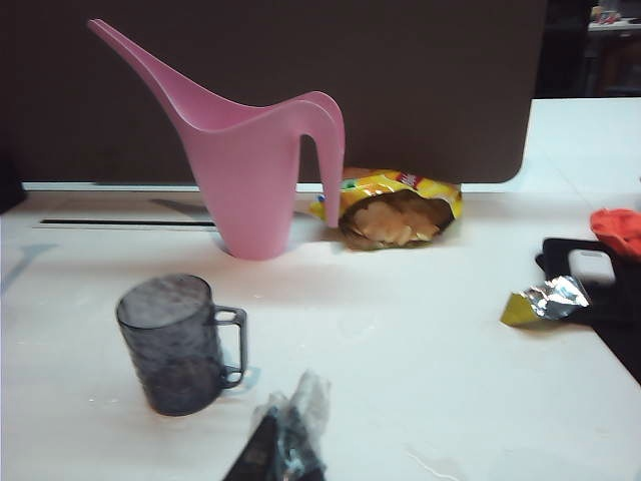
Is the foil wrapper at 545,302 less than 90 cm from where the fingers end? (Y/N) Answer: Y.
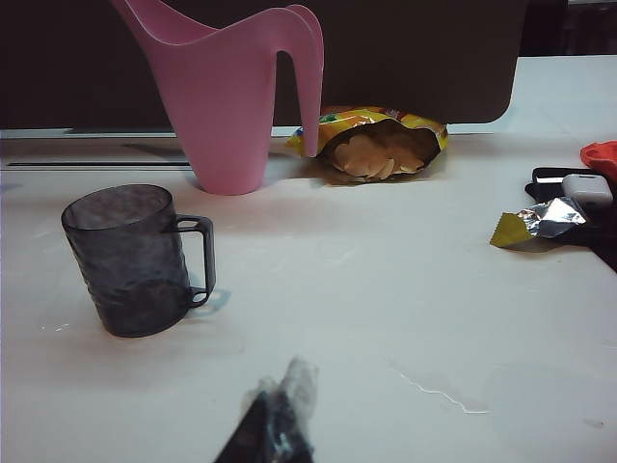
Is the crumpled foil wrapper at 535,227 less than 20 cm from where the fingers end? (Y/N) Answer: N.
